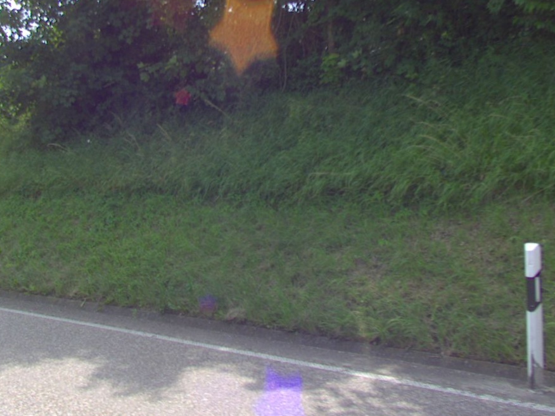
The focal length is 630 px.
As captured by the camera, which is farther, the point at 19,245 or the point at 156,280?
the point at 19,245

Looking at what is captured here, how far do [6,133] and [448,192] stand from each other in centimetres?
1126

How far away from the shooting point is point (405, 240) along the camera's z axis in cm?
732

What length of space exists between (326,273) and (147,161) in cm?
470

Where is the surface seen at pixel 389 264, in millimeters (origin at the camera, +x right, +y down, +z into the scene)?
(1205, 597, 7216)

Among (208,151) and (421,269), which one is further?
(208,151)

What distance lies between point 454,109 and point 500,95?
627mm

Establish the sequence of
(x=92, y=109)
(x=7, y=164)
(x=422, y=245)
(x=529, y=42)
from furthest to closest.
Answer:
(x=92, y=109) > (x=7, y=164) > (x=529, y=42) > (x=422, y=245)

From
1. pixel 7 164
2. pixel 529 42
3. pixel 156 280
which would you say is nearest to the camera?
pixel 156 280

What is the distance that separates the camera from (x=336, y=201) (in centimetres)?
836

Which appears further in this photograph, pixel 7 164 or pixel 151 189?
pixel 7 164

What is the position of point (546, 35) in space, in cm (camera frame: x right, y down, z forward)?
(378, -239, 957)

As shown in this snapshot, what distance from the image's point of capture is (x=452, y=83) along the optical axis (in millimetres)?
9351

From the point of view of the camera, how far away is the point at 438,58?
9809 millimetres

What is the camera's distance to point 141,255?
8832 mm

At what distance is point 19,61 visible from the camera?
13.6m

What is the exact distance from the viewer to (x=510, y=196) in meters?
7.37

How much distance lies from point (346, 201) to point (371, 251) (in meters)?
1.01

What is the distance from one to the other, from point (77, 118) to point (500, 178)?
353 inches

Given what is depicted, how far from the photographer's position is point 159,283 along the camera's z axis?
8185 mm

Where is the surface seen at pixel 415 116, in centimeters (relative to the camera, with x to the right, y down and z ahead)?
(190, -124, 913)

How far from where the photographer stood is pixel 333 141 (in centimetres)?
907

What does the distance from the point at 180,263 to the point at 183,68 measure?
4.96 meters
